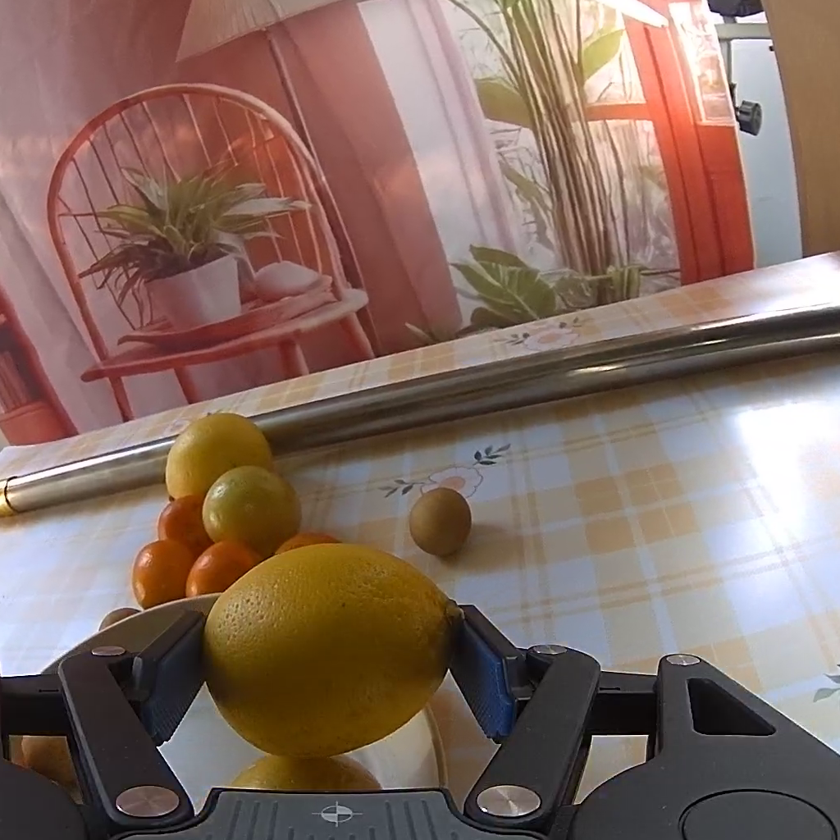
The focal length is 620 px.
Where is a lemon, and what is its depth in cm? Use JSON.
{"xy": [328, 659], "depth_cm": 11.4}
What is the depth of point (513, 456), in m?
0.301
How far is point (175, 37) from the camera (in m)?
0.573
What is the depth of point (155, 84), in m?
0.615
